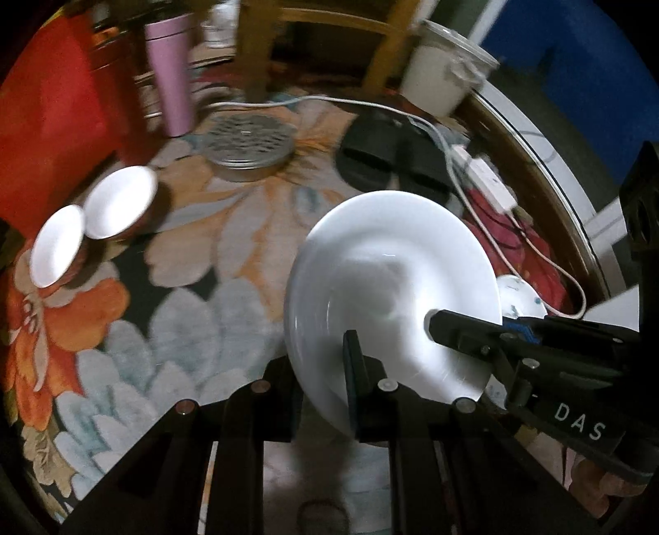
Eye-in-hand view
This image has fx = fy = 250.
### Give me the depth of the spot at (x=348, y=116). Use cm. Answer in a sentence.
The estimated depth of the spot at (x=348, y=116) from the camera is 43.7 cm.

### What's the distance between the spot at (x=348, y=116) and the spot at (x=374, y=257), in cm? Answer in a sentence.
Going straight from the spot at (x=348, y=116) to the spot at (x=374, y=257) covers 43.8 cm.

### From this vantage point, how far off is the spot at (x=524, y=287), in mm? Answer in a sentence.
From the lens, the spot at (x=524, y=287) is about 289 mm away.

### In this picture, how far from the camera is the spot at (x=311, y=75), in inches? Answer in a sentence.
The camera sees the spot at (x=311, y=75) at a depth of 19.3 in.

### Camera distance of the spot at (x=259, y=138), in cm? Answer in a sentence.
Seen from the camera, the spot at (x=259, y=138) lies at a depth of 31.0 cm.

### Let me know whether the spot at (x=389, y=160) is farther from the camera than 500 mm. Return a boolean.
false

